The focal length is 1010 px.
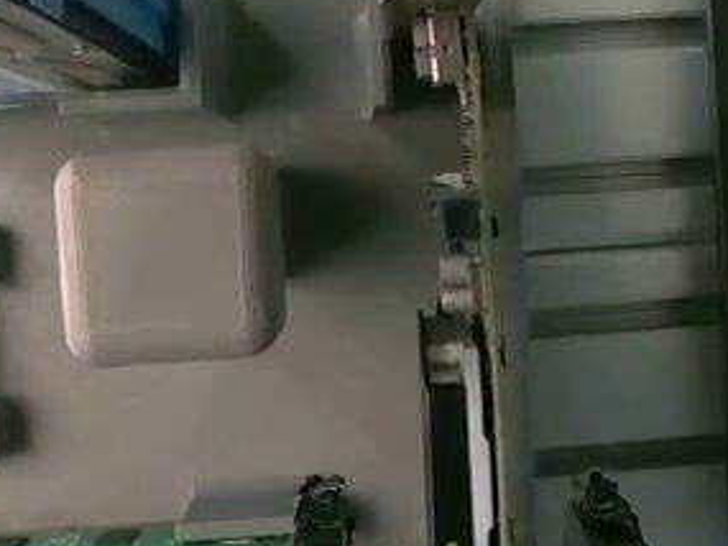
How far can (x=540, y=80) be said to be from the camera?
27.7cm

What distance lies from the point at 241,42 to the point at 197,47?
1.58 inches

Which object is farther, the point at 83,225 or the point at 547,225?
the point at 547,225

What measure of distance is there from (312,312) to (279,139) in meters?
0.048

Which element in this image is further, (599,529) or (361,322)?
(361,322)

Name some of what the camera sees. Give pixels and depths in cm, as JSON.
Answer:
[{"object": "grey tray", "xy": [113, 442], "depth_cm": 28.1}, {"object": "gpu", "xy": [481, 261], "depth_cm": 19.9}]

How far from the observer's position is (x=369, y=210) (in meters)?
0.276

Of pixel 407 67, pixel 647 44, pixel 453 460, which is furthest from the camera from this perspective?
pixel 647 44

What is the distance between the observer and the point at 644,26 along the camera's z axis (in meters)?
0.275

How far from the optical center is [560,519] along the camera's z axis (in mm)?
286

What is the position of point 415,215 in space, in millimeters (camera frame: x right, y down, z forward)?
(14, -16, 276)

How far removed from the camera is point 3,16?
153 millimetres

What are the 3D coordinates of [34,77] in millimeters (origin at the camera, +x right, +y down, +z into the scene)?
(-70, -42, 215)

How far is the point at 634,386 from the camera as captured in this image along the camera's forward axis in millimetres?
283

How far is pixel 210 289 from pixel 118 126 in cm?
14.8

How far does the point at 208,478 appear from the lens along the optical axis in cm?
28.2

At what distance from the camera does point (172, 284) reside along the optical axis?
136 mm

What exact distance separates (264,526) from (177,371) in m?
0.049
